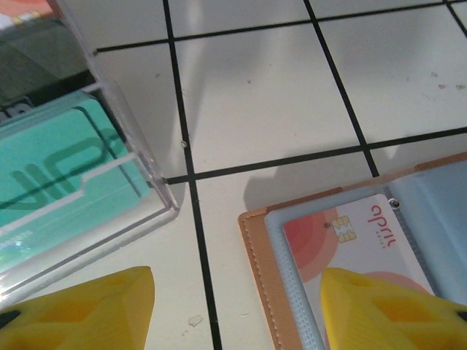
Query: To get the teal card at (66, 175) out of the picture by the shortest sideways route, do I slide it right or left? Return JSON.
Result: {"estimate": "left"}
Query: Moving leftward in the image from the teal card at (66, 175), is the gripper heading toward or away from the pale pink-and-white card at (350, 233)? Return JSON.
Result: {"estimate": "away from"}
